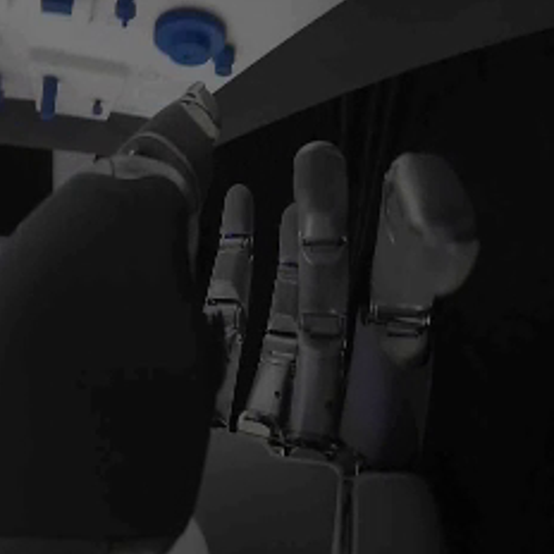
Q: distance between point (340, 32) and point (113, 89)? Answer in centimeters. 24.6 cm.
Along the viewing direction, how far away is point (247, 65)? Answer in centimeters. 30.3 cm.
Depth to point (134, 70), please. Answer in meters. 0.294 m.
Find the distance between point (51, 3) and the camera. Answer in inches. 5.5 in.
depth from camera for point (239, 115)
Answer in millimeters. 463 mm.
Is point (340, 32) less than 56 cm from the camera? Yes.
